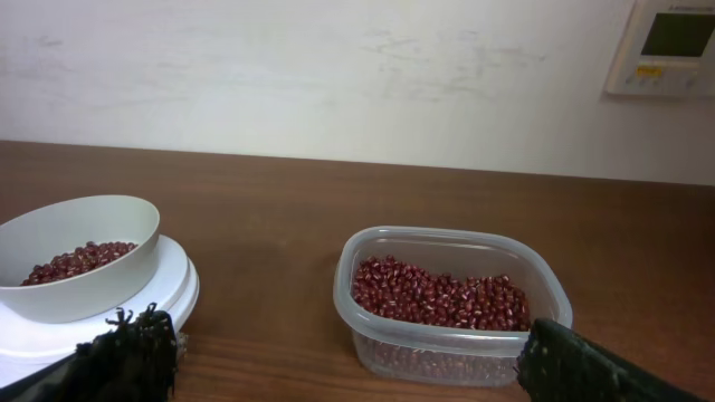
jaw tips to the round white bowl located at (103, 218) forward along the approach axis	8 inches
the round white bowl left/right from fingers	Left: 9 inches
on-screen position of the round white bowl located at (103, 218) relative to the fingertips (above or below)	Above
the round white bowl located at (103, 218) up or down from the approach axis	Down
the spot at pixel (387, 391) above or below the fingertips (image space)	Below
